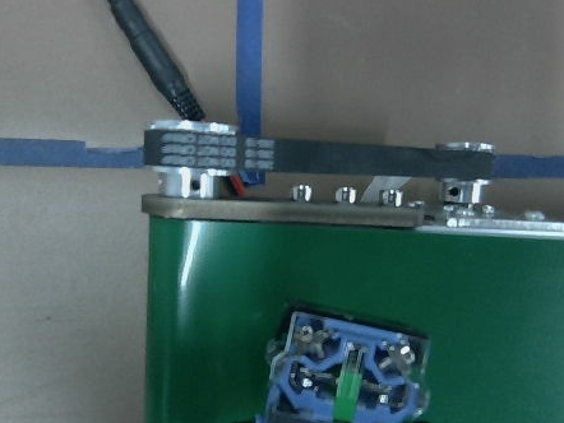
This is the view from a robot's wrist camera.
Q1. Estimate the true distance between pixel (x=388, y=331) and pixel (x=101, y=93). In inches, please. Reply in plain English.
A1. roughly 5.8 inches

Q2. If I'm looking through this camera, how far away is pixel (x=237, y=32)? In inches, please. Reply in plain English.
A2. Its depth is about 9.1 inches.

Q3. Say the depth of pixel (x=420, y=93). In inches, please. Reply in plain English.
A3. It's about 9.8 inches away.

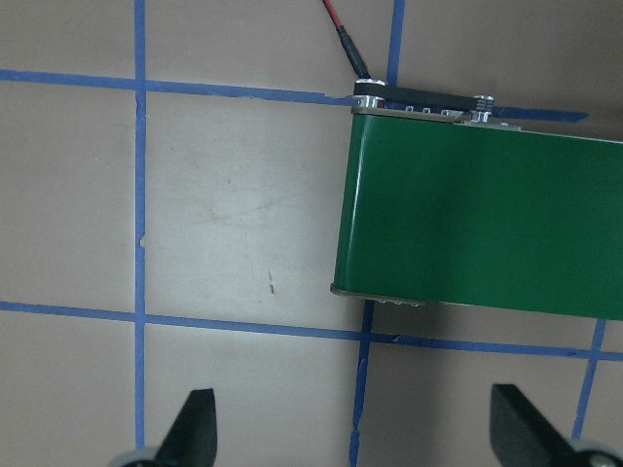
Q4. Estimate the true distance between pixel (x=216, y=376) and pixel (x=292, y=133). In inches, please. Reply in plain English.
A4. roughly 10.7 inches

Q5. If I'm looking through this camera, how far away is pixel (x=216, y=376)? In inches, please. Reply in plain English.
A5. Its depth is about 19.4 inches.

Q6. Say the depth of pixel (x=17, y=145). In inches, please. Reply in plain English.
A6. It's about 17.6 inches away.

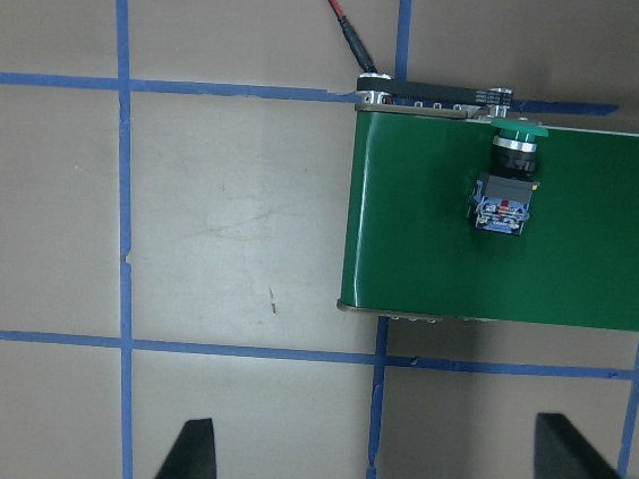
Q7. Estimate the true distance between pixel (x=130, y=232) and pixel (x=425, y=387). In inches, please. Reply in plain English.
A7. roughly 12.2 inches

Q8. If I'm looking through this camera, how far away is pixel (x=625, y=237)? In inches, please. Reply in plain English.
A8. Its depth is about 15.3 inches.

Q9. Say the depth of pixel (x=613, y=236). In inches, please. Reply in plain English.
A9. It's about 15.4 inches away.

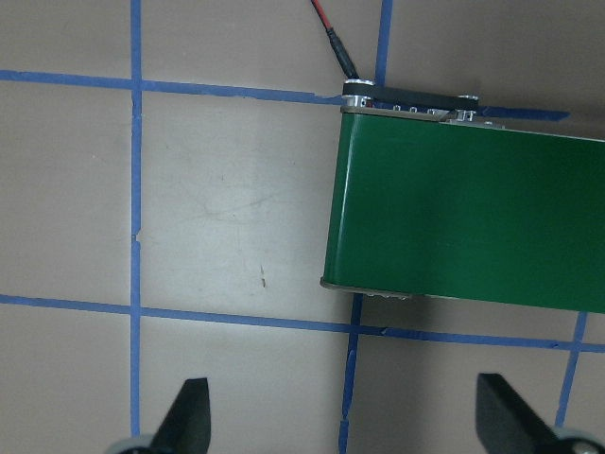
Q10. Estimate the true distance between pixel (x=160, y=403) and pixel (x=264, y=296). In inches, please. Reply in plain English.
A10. roughly 7.0 inches

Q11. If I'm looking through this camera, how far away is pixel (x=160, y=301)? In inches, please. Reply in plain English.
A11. Its depth is about 18.8 inches.

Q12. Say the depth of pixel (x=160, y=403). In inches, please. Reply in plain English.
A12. It's about 19.8 inches away.

